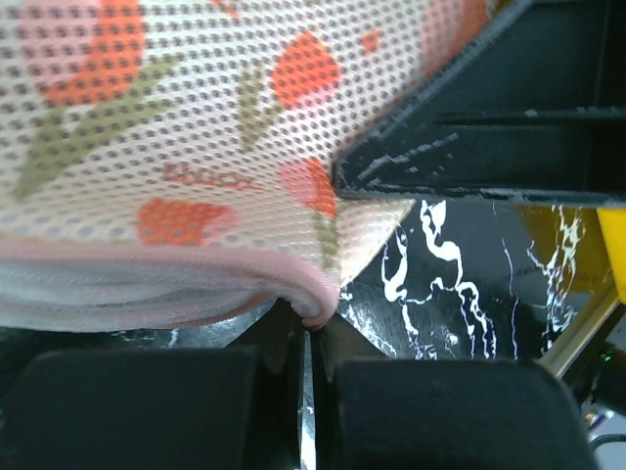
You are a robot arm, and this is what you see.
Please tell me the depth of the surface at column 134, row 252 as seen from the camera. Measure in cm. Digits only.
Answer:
8
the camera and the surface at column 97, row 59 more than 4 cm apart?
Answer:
Yes.
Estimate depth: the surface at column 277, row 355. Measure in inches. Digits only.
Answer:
3
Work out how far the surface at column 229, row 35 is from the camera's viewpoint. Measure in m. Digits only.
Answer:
0.10
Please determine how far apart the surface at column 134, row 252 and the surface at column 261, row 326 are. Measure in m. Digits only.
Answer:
0.03
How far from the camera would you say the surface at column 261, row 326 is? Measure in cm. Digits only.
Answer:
9
